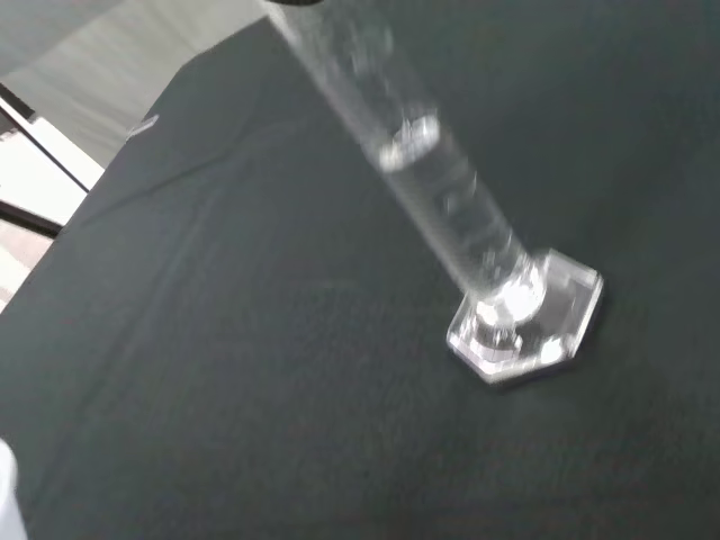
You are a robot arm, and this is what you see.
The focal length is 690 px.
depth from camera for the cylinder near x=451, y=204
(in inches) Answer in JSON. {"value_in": 8.9}
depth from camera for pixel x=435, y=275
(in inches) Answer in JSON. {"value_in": 12.6}
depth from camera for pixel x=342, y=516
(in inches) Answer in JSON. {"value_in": 10.0}
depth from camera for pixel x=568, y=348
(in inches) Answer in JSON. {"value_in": 9.7}
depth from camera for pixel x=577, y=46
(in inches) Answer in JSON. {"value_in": 15.5}
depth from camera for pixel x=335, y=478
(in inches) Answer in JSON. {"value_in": 10.6}
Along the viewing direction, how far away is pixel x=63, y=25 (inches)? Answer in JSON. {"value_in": 77.1}
